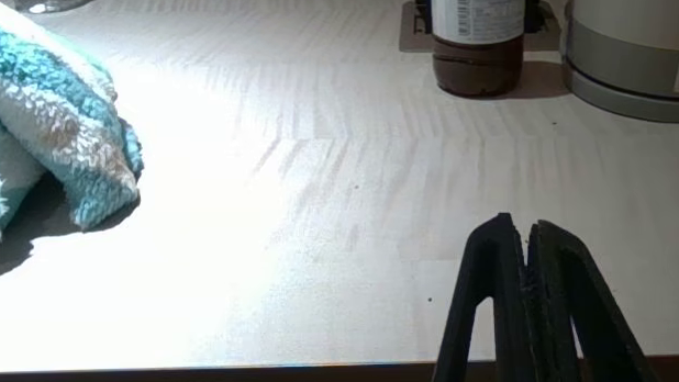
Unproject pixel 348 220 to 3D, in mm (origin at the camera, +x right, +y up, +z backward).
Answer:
(6, -16, -377)

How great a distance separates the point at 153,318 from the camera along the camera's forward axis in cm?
32.6

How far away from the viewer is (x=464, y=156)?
424 mm

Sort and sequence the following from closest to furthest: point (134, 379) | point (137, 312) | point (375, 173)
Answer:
point (134, 379), point (137, 312), point (375, 173)

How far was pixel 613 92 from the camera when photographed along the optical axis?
44.7cm

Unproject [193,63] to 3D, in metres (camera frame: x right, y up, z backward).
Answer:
(-0.107, 0.096, -0.588)

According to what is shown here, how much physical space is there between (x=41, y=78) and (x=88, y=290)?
10.7 cm

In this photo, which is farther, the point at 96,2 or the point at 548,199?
the point at 96,2

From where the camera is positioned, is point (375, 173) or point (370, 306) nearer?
point (370, 306)

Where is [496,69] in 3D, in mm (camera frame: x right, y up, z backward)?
(106, 82, -478)

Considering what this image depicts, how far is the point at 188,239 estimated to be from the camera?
14.79 inches

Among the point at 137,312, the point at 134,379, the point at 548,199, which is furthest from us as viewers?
the point at 548,199

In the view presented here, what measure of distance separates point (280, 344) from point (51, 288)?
0.119 meters

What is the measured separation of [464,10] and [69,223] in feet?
0.862

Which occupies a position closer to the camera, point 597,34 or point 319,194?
point 319,194

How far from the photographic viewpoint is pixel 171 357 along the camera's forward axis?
0.303 m

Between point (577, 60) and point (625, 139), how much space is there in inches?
3.02

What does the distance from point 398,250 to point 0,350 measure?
0.175m

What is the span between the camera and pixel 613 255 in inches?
12.91

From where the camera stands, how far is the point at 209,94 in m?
0.531

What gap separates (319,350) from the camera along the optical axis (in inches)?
11.62

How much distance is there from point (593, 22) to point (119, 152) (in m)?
0.295

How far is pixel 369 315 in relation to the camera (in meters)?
0.311
